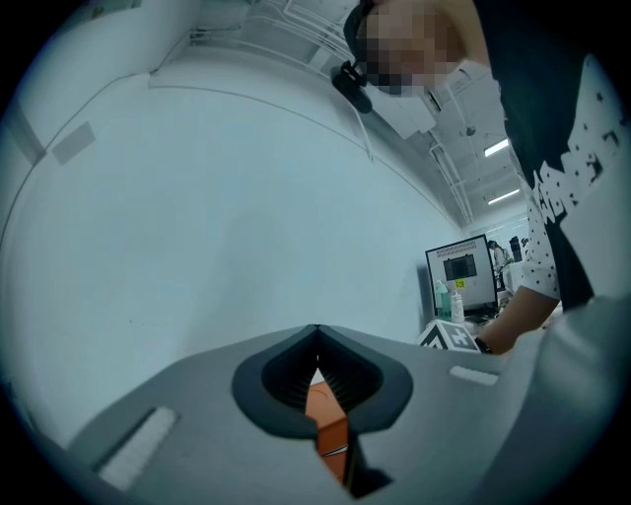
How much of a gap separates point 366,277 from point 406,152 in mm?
2881

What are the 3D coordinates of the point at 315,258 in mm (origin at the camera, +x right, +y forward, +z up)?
(-3, 558, -24)

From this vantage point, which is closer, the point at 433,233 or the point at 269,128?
the point at 269,128

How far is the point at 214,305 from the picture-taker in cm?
34.8

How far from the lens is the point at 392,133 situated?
1.876 meters

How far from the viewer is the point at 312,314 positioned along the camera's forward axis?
0.491 metres

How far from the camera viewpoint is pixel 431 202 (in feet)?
6.535

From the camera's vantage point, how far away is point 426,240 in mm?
1308

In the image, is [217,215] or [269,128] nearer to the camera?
[217,215]

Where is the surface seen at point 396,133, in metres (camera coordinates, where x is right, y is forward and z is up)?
(1.321, 1.868, 1.942)

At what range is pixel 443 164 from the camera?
1873mm

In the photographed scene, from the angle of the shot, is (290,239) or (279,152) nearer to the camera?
(290,239)

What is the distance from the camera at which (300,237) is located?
0.551 m

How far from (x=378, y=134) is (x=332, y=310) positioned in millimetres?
2241

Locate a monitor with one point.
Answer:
(460,281)

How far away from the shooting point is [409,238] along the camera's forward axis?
1.074 meters

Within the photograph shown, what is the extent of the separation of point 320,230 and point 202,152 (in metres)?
0.566

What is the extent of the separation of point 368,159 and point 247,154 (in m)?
0.974
